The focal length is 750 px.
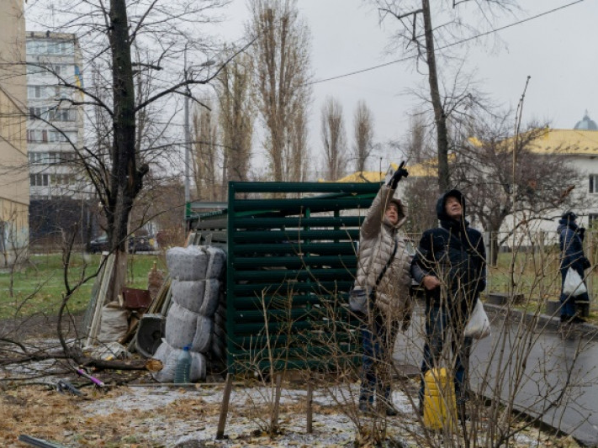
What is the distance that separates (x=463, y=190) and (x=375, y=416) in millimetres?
22274

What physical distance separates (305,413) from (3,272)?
90.7 feet

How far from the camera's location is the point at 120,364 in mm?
7752

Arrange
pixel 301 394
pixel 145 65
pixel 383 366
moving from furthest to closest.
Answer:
pixel 145 65 > pixel 301 394 > pixel 383 366

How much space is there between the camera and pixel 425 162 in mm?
31383

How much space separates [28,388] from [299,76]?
29.0 m

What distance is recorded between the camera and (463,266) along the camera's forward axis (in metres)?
5.64

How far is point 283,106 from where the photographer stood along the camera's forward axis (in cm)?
3484

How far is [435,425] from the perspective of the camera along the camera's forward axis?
12.9 ft

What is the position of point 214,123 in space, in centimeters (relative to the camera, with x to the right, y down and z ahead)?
(-510, -601, 4490)

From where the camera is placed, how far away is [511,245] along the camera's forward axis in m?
3.94

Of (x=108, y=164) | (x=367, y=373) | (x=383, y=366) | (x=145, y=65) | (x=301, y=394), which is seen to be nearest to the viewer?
(x=383, y=366)

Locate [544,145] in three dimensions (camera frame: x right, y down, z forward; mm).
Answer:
(15074, -4802, 46049)

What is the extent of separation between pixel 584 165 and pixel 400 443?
161 ft

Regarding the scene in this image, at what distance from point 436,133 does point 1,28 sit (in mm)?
25376

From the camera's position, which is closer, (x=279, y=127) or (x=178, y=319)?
(x=178, y=319)

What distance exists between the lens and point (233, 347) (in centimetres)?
718

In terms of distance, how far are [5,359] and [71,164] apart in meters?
7.35

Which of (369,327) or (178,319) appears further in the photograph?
(178,319)

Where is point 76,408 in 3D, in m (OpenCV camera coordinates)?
(-1.91, 1.59, 6.42)

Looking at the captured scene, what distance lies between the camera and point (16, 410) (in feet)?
20.6

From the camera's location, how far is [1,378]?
754 centimetres

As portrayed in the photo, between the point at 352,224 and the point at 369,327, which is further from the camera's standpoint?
the point at 352,224
